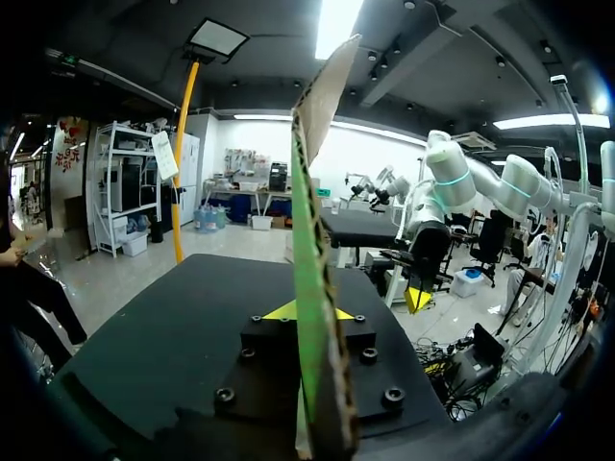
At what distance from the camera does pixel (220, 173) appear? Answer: Estimated at 471.7 cm.
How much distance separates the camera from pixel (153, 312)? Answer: About 34.0 cm from the camera.
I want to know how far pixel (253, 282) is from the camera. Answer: Its depth is about 57.6 cm.
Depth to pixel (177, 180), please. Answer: That's 81.6 cm.
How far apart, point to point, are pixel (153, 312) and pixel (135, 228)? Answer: Somewhere around 296.9 cm.
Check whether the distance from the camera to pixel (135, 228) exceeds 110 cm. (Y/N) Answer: Y
